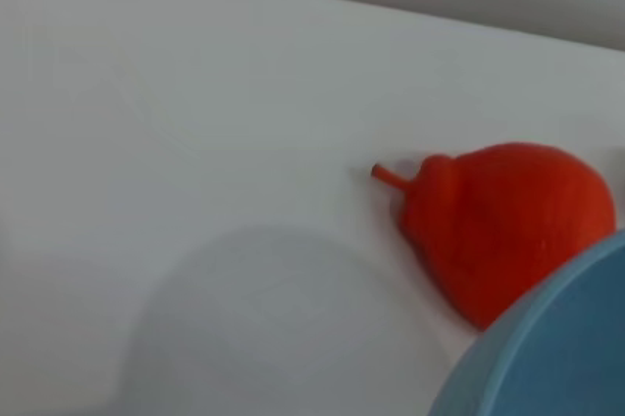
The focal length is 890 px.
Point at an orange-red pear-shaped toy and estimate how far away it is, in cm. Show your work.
Pixel: (493, 215)
Edges: (419, 255), (559, 150)
Size in the image = √((559 − 419)² + (255 − 150)²) = 175 px
Physical size ≈ 7.4 cm
Distance = focal length × physical size / size in the image = 890 × 7.4 / 175 = 37.6 cm
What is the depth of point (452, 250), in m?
0.379
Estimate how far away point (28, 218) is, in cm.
32.9
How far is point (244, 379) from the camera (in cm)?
33.2
